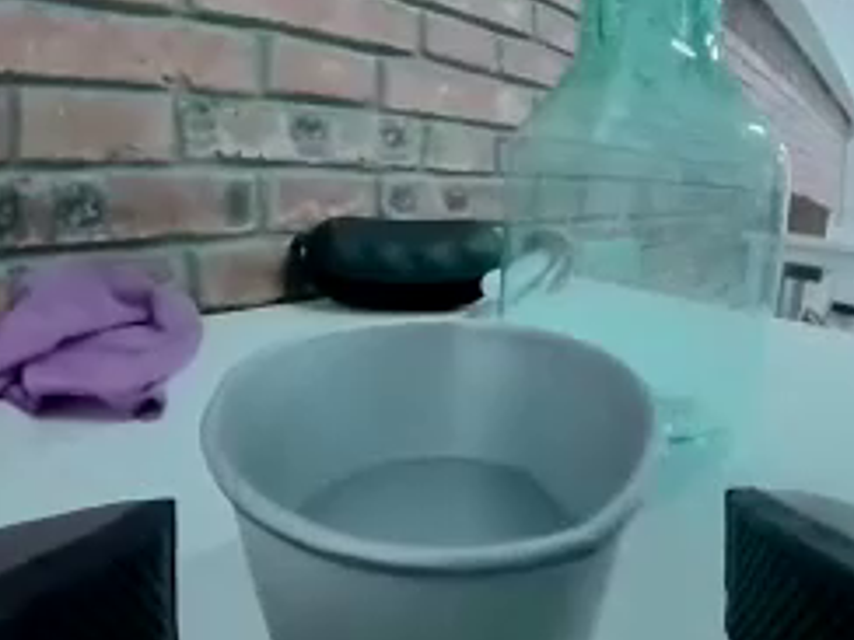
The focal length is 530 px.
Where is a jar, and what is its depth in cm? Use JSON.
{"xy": [645, 183], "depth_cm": 18.9}
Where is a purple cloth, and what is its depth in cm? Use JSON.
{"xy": [85, 340], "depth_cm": 25.8}
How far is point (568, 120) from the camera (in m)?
0.20
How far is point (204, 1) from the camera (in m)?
0.36
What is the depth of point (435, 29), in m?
0.53
